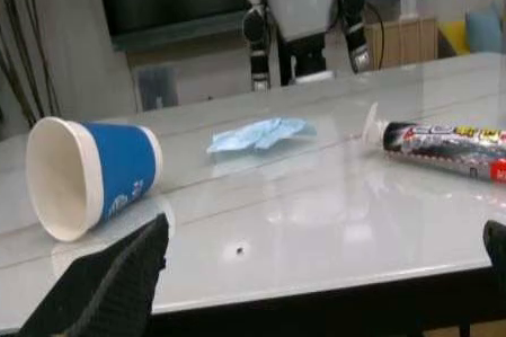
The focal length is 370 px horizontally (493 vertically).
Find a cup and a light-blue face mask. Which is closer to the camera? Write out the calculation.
Cup: pixel (88, 168), depth ≈ 33.1 cm
Light-blue face mask: pixel (260, 134), depth ≈ 50.7 cm
Compare the depths: 33.1 < 50.7
Closer: cup
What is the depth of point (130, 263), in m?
0.09
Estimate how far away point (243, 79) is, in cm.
247.5
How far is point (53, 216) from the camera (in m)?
0.37
